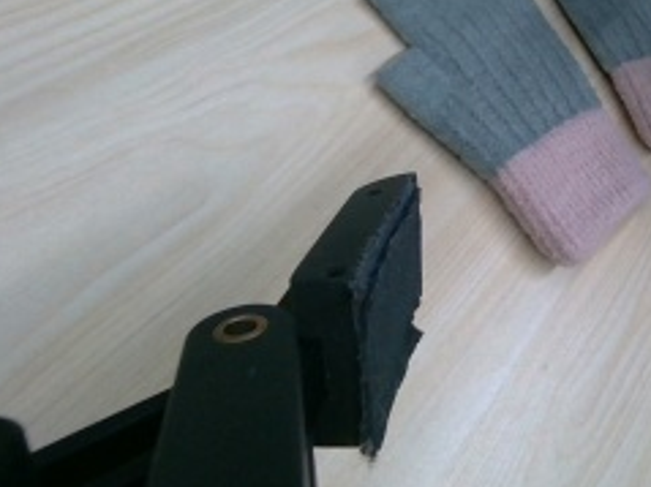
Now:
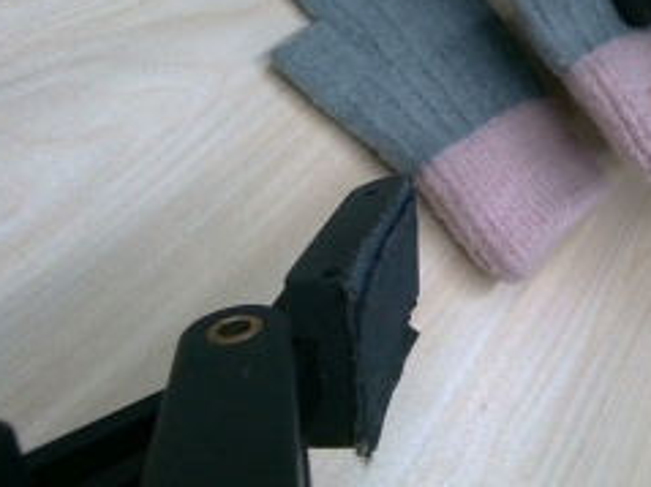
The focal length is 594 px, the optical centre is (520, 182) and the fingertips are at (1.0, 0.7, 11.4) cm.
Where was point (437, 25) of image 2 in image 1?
[507, 48]
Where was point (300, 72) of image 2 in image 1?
[400, 90]
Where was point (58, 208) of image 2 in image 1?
[230, 201]
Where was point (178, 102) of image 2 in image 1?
[309, 116]
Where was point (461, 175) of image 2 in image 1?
[529, 176]
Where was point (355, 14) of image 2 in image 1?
[441, 40]
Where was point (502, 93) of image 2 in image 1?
[562, 106]
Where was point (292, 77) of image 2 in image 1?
[394, 95]
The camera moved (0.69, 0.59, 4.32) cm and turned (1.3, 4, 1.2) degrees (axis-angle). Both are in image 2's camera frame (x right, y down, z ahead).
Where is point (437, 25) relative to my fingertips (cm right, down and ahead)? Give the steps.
In image 1: (507, 48)
Lens distortion: small
Corrected for the turn = (507, 48) rotated by (-1.3, -4, -1.2) degrees = (463, 62)
Parallax in y = 62 − 25 = 37 px
Pixels from centre = 62 − 182 = -120 px
Depth = (focal length × move down − pixels from centre × move ahead) / parallax = (594 × 0.59 − (-120) × 4.32) / 37 = (350.46 − (-518.4)) / 37 = 868.86 / 37 = 23.5 cm
Right of the camera = (x − centre x) × depth / focal length = (437 − 520) × 23.5 / 594 = -3.3 cm
Down from the camera = (y − centre y) × depth / focal length = (25 − 182) × 23.5 / 594 = -6.2 cm
From the fingertips = (right, down, depth) − fingertips = (-3.3, -6.2, 23.5) − (1.0, 0.7, 11.4) = (-4.3, -6.9, 12.1) cm
Would closing now pinch that exact spot? no
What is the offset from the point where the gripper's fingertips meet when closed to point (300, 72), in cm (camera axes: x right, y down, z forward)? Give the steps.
In image 1: (400, 90)
Lens distortion: small
Corrected for the turn = (400, 90) rotated by (-1.3, -4, -1.2) degrees = (355, 105)
Parallax in x = 355 − 300 = 55 px
Pixels from centre = 355 − 520 = -165 px
Depth = (focal length × move right − pixels from centre × move ahead) / parallax = (594 × 0.69 − (-165) × 4.32) / 55 = (409.86 − (-712.8)) / 55 = 1122.66 / 55 = 20.4 cm
Right of the camera = (x − centre x) × depth / focal length = (300 − 520) × 20.4 / 594 = -7.6 cm
Down from the camera = (y − centre y) × depth / focal length = (72 − 182) × 20.4 / 594 = -3.8 cm
From the fingertips = (right, down, depth) − fingertips = (-7.6, -3.8, 20.4) − (1.0, 0.7, 11.4) = (-8.6, -4.5, 9.0) cm
Would closing now pinch that exact spot? no
